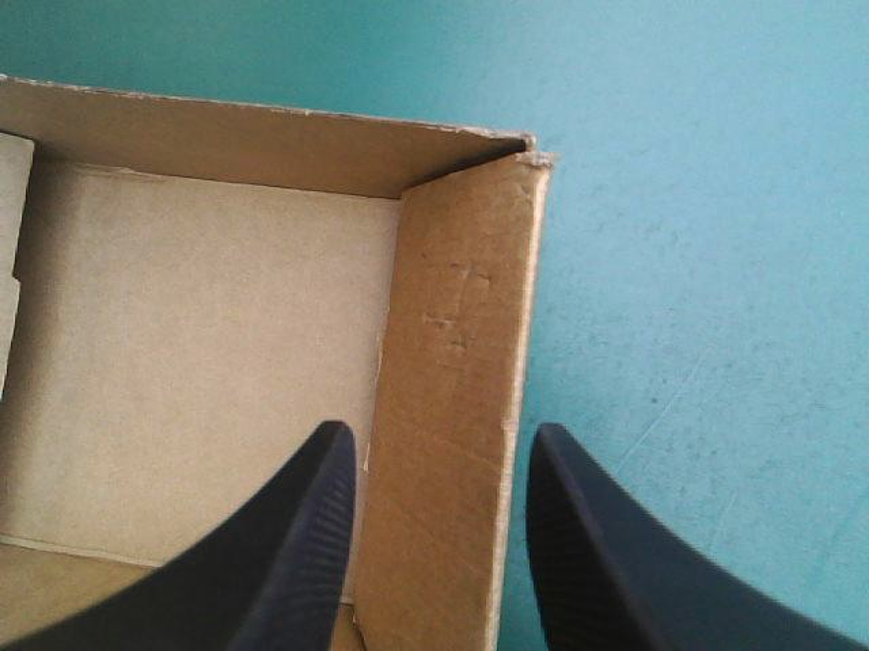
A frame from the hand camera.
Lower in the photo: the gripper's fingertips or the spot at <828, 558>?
The spot at <828, 558>.
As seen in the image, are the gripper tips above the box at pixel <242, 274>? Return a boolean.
False.
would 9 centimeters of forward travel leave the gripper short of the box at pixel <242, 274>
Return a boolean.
True
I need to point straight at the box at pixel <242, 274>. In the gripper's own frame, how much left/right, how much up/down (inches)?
Left by 3.5 inches; down by 1.0 inches.
